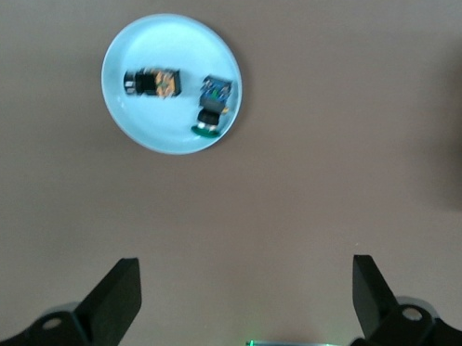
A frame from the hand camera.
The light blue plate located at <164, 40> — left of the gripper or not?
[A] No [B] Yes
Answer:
B
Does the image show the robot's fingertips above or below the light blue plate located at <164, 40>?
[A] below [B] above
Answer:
A
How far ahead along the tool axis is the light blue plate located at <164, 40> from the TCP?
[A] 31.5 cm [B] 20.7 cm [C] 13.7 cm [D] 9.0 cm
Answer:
A
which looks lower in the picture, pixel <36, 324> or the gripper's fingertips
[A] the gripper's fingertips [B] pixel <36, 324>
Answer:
B
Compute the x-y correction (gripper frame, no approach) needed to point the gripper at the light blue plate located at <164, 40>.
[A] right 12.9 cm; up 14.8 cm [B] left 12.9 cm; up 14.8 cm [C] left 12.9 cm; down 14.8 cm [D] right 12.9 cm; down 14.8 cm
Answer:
B
